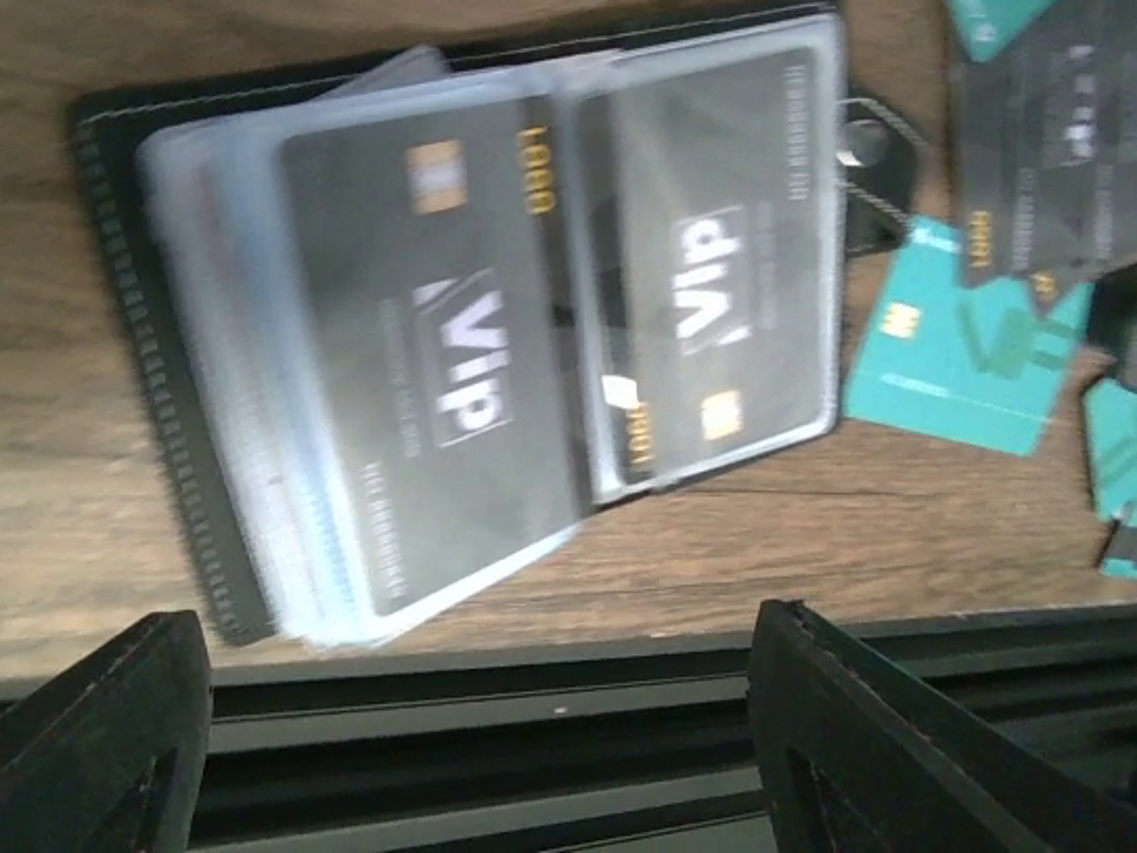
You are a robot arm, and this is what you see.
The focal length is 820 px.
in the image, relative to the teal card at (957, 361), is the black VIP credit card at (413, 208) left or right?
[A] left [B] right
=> A
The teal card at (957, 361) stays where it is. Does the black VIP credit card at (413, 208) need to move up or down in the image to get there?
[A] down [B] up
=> A
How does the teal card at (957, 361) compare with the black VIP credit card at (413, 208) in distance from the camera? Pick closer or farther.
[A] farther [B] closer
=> A
